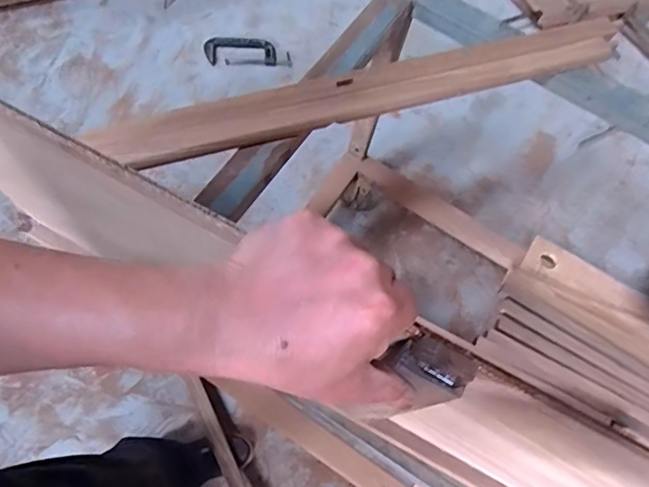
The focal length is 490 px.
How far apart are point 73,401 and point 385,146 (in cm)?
112.3

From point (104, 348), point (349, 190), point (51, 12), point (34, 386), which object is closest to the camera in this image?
point (104, 348)

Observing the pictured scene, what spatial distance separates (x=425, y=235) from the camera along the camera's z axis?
1464 millimetres

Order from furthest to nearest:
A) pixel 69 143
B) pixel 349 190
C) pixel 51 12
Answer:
pixel 51 12 → pixel 349 190 → pixel 69 143

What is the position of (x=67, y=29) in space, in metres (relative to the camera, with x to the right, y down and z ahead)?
(-0.855, -0.713, 1.636)

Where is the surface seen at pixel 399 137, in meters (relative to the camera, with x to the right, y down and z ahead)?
(0.246, -0.346, 1.604)

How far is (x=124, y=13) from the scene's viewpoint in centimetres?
168.0

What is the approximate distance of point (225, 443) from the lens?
1.09 meters

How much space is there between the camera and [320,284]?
0.24 metres

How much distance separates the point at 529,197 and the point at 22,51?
1.63 metres

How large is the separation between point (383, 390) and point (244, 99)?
535mm

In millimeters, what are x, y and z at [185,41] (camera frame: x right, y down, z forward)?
(-475, -689, 1677)

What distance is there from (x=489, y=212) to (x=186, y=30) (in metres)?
1.19

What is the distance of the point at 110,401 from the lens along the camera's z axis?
118.6 cm

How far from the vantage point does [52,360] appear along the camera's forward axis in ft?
0.76

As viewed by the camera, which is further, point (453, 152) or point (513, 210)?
point (453, 152)

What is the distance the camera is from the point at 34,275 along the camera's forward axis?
23.9 cm

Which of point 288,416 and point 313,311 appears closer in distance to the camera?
point 313,311

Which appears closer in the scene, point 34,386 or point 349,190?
point 34,386

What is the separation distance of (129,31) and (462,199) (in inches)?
48.92

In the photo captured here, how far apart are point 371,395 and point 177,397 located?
1.07 m

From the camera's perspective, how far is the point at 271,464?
3.845 ft

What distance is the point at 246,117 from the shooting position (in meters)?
0.68
